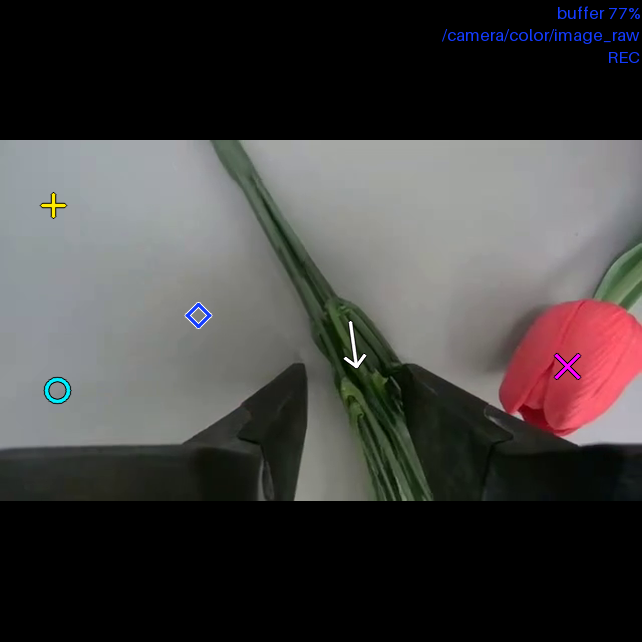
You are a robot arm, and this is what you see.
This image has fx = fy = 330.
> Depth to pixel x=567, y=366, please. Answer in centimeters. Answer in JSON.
{"answer_cm": 10.1}
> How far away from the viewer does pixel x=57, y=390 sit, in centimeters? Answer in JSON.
{"answer_cm": 9.8}
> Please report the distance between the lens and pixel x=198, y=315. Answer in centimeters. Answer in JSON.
{"answer_cm": 10.1}
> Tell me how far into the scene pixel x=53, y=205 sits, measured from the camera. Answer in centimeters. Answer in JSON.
{"answer_cm": 8.6}
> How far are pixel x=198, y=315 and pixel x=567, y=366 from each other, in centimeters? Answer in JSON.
{"answer_cm": 11.6}
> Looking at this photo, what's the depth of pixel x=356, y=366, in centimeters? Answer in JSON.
{"answer_cm": 10.4}
